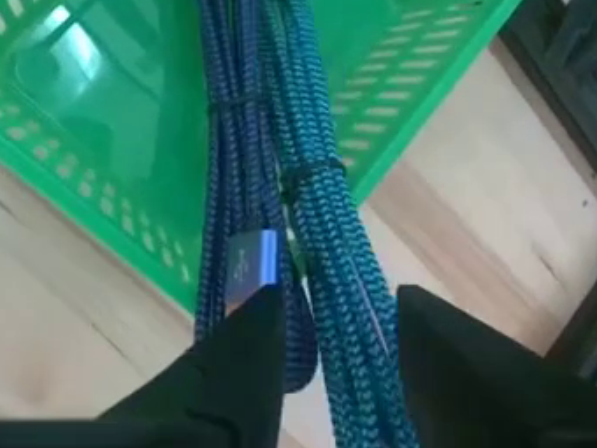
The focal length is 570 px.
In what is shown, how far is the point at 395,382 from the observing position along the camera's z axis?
0.362 ft

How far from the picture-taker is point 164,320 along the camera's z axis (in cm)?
19.7

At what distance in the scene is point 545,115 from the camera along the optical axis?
25.6 centimetres

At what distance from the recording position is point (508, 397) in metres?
0.066

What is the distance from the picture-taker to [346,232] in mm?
127

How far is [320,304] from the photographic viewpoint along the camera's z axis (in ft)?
0.401

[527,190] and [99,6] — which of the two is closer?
[99,6]

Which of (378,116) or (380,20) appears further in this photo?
(380,20)

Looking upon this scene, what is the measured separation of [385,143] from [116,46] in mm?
92

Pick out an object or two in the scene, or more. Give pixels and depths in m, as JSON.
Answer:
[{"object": "green basket", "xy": [76, 81], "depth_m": 0.176}, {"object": "metal plug", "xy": [250, 260], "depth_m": 0.128}]

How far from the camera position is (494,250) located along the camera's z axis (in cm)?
25.3

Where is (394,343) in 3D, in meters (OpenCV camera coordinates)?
(0.019, 0.024, 0.115)

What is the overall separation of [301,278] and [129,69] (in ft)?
0.323

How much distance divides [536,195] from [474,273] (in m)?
0.047

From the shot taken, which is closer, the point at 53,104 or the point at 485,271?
the point at 53,104

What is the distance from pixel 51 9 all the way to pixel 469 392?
0.163m

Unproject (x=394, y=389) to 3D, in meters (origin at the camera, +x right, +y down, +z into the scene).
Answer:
(0.018, 0.031, 0.110)

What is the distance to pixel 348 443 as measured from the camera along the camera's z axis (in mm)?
108
